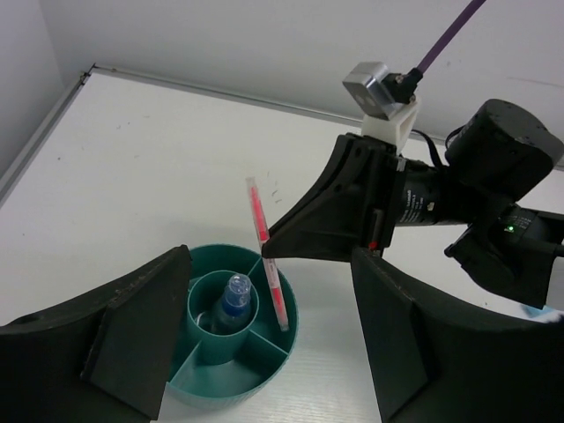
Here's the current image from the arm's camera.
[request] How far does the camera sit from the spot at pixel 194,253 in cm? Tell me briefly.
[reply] The camera is 36.4 centimeters from the spot at pixel 194,253.
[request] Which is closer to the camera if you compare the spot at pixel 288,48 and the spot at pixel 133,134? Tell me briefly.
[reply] Closer: the spot at pixel 133,134
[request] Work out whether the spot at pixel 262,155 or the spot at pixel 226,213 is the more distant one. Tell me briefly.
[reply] My answer is the spot at pixel 262,155.
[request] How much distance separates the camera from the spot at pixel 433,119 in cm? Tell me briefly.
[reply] 78.3 centimeters, roughly.
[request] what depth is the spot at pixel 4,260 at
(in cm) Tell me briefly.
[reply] Approximately 39.6 centimeters.
